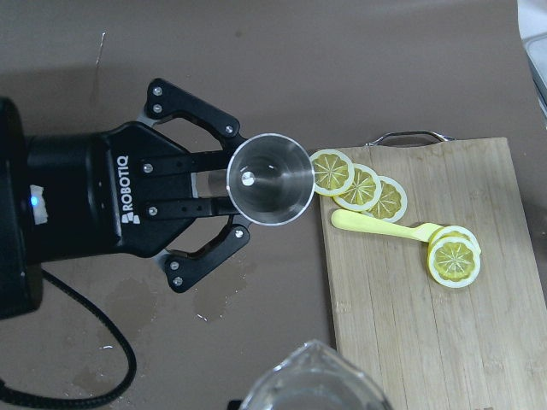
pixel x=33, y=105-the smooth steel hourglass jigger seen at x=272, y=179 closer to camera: the smooth steel hourglass jigger seen at x=272, y=179
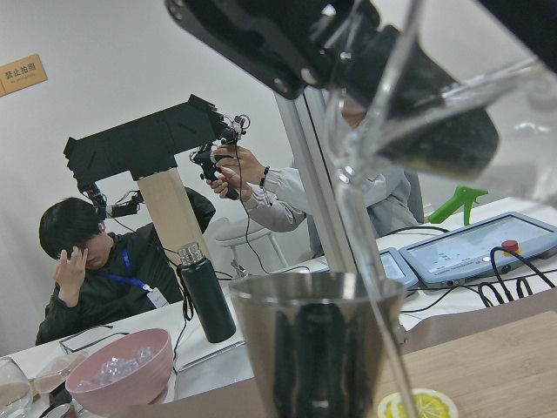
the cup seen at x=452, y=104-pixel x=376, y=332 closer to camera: the cup seen at x=452, y=104
